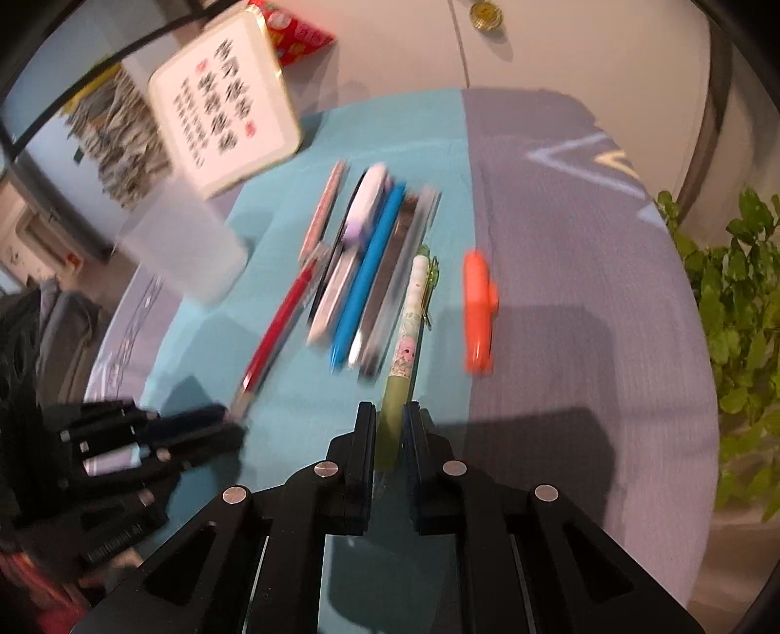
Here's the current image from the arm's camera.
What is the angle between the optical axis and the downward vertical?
About 33 degrees
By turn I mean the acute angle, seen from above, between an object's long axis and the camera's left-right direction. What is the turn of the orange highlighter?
About 85 degrees
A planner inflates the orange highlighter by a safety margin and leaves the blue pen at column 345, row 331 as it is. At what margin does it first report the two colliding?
About 0.05 m
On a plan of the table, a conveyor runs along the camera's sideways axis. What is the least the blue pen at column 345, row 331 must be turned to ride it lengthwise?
About 74 degrees
